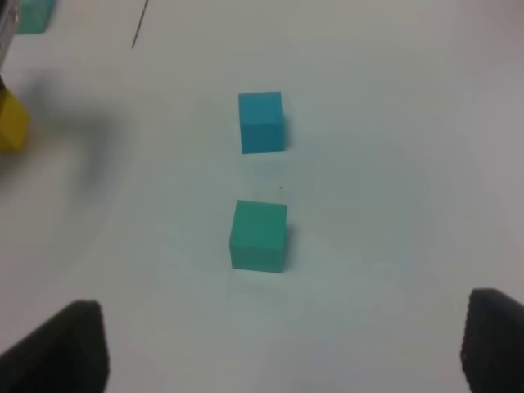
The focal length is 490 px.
measured fingertip distance to the yellow block at (x=13, y=114) (mm) ... 412
lateral gap from the fingertips to the teal-green cube at (x=257, y=241) (mm) ... left: 6
viewer distance to the blue block at (x=260, y=110) (mm) ... 440
fingertip-to-blue block at (x=260, y=110) lateral offset (mm) ... left: 3
